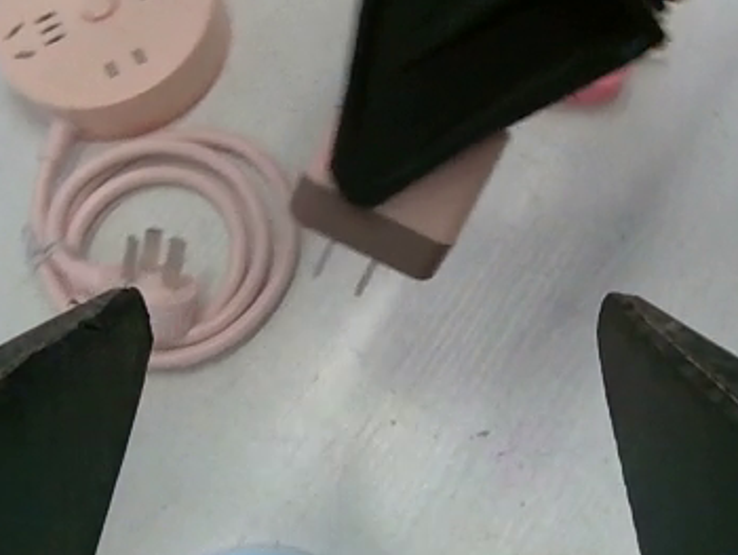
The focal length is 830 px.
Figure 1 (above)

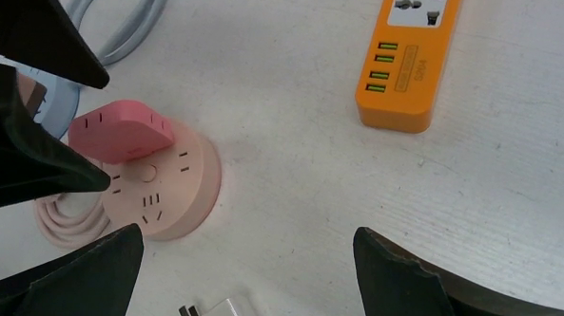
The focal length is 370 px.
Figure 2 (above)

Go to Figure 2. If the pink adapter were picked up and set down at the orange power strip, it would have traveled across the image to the right.
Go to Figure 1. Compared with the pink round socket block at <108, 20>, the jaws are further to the right in the image.
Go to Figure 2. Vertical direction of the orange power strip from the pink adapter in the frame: up
